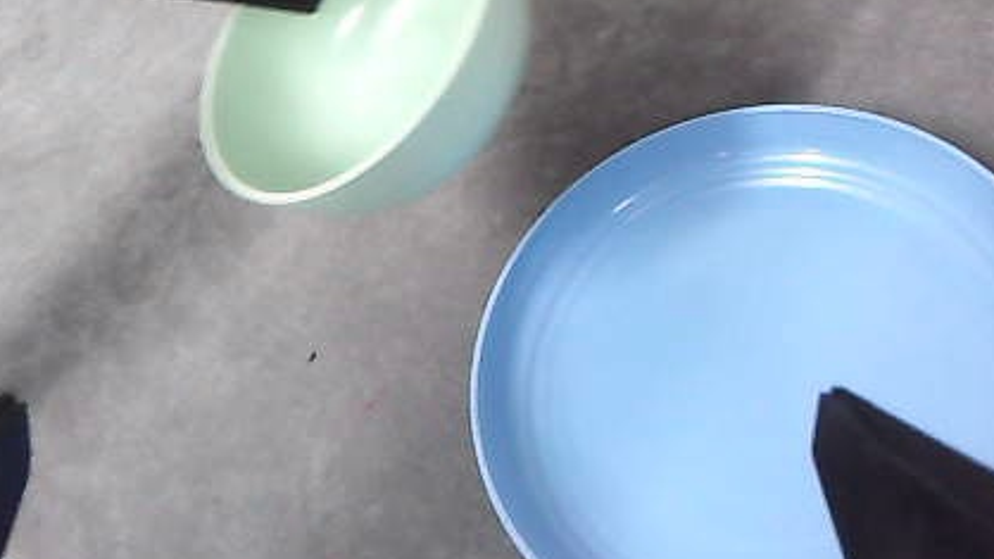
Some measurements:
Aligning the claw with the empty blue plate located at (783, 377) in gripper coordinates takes 12 cm right and 13 cm down.
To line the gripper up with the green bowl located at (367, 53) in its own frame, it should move 2 cm left and 4 cm down.
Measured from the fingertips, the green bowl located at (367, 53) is 33 cm away.
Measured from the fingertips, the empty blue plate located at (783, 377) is 28 cm away.
